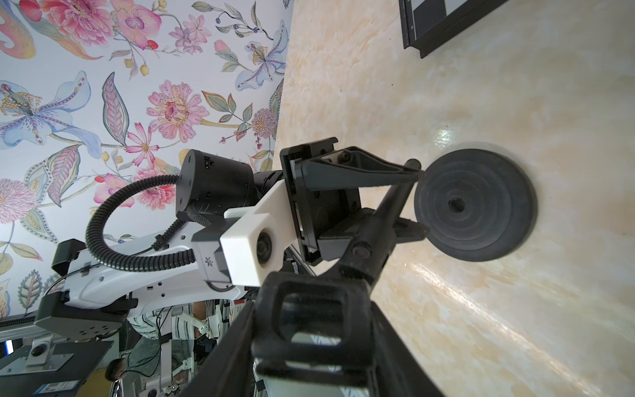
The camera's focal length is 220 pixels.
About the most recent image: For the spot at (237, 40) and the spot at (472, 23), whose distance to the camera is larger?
My answer is the spot at (237, 40).

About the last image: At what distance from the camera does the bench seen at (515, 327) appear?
Looks like 8.6in.

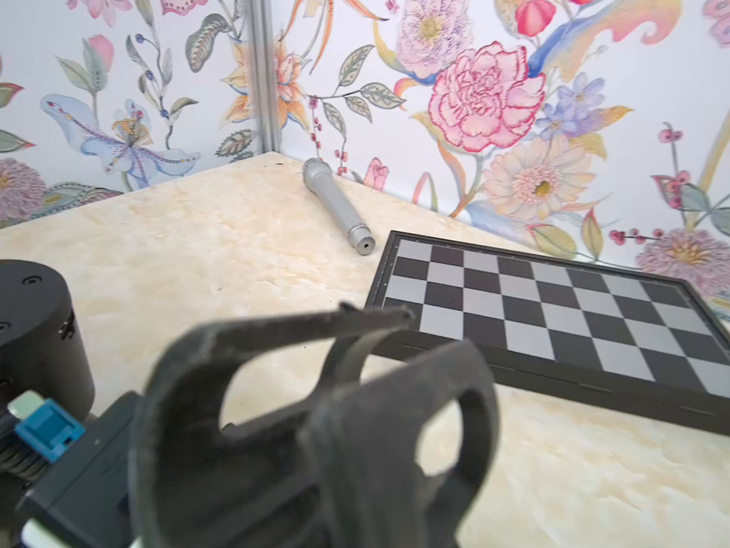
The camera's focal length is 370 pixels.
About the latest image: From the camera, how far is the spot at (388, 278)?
14.5in.

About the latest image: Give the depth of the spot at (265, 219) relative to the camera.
Looks like 20.9in.

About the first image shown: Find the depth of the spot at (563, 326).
7.5in or so.

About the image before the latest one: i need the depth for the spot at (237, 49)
Maybe 25.4in.

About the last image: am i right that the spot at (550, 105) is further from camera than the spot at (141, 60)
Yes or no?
No.

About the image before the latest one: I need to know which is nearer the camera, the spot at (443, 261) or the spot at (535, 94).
The spot at (535, 94) is closer to the camera.

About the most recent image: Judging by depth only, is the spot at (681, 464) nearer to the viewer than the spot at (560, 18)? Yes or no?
Yes.

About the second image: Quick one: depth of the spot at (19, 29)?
Roughly 18.1in from the viewpoint.

